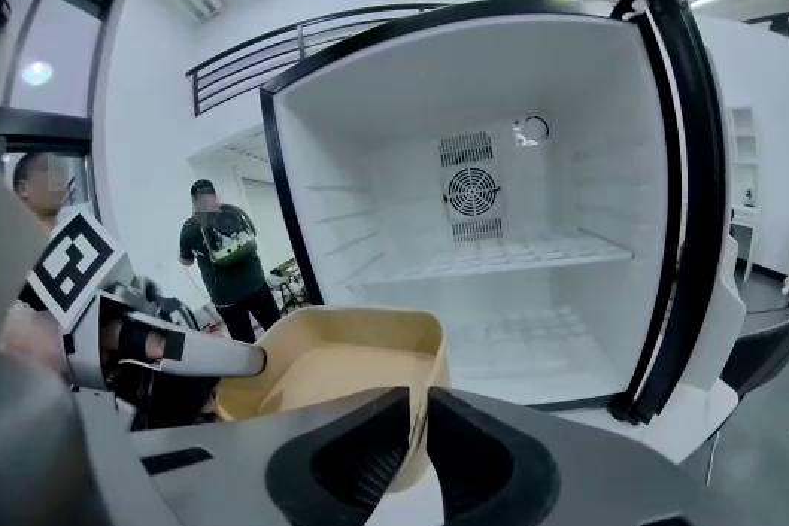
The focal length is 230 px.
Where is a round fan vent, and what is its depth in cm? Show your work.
Position in the image: (473, 189)
Endpoints: (464, 215), (480, 168)
Size in the image = √((480 − 464)² + (215 − 168)²) = 50 px
Physical size ≈ 8.3 cm
Depth = focal length × physical size / size in the image = 230 × 8.3 / 50 = 38.2 cm
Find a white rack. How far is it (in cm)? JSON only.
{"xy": [537, 252], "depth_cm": 26.7}
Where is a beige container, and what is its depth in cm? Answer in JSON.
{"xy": [324, 353], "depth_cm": 18.8}
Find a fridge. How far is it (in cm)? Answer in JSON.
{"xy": [513, 170], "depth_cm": 34.3}
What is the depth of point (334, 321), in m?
0.188
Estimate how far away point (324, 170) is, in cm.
25.9
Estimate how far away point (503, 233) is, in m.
0.383
